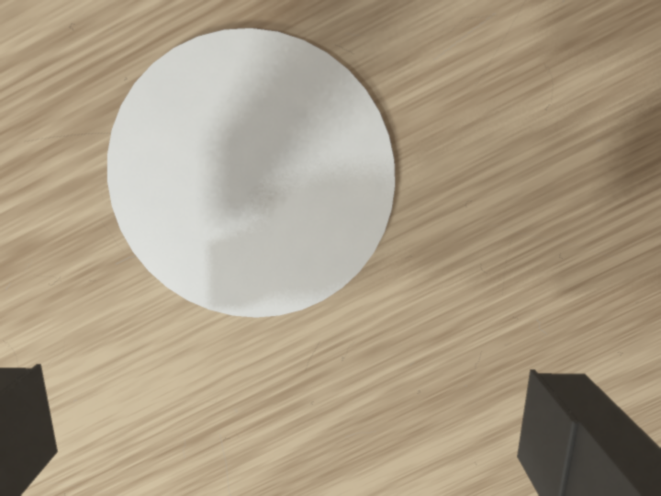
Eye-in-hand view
claw alignment to the coaster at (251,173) ... Left 1.8 cm / up 4.8 cm
fingertip-to-surface at (451,284) lateral offset ... Right 5.7 cm
jaw tip to the surface at (554,64) distance ... 14.5 cm
the surface at (196,297) offset from gripper (L/R) ... Left 3.9 cm
